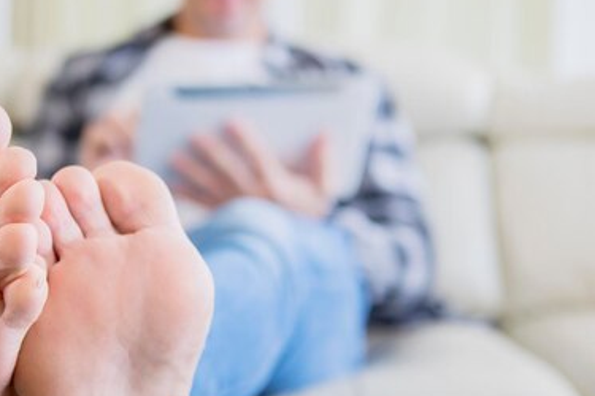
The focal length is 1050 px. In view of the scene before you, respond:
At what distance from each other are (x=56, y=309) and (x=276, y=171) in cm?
62

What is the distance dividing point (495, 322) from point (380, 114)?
0.35 meters

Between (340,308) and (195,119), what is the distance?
0.34m

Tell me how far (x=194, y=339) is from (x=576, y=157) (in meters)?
1.09

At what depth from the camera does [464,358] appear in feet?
3.84

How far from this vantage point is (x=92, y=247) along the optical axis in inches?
27.4

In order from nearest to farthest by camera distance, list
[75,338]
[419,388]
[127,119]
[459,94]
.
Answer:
[75,338]
[419,388]
[127,119]
[459,94]

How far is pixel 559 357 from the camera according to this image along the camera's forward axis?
126 cm

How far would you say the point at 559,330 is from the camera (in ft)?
4.45

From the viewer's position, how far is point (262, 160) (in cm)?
126

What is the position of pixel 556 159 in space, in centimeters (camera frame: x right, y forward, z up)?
(40, 166, 6)

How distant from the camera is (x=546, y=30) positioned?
269 centimetres

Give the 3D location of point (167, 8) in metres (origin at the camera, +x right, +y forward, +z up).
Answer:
(-0.33, 2.62, 0.48)

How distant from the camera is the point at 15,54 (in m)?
1.71

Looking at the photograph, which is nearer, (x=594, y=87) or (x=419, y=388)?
(x=419, y=388)

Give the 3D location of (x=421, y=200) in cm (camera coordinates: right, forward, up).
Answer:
(17, 149, 0)

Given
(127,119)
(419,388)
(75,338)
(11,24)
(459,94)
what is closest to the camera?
(75,338)

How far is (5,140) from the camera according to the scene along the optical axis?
2.22 ft

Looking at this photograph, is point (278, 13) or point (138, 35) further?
point (278, 13)

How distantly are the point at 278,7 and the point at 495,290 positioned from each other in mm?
1324

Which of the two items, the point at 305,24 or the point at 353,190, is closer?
the point at 353,190

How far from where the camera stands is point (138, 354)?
68 cm

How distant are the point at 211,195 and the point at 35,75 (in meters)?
0.50
